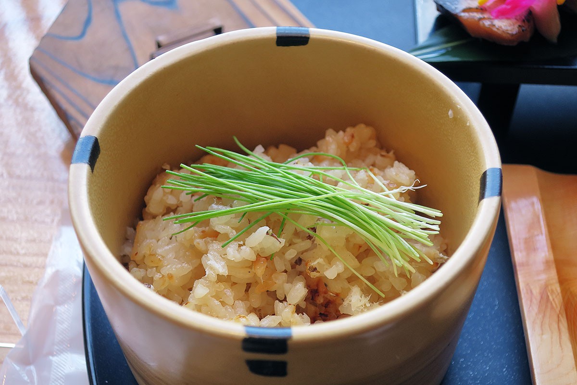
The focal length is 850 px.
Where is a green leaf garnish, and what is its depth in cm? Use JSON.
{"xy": [309, 199], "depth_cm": 23.5}
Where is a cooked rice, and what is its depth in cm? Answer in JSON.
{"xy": [294, 251], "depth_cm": 23.7}
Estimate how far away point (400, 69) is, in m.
0.247
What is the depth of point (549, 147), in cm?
32.0
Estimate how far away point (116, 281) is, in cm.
19.6
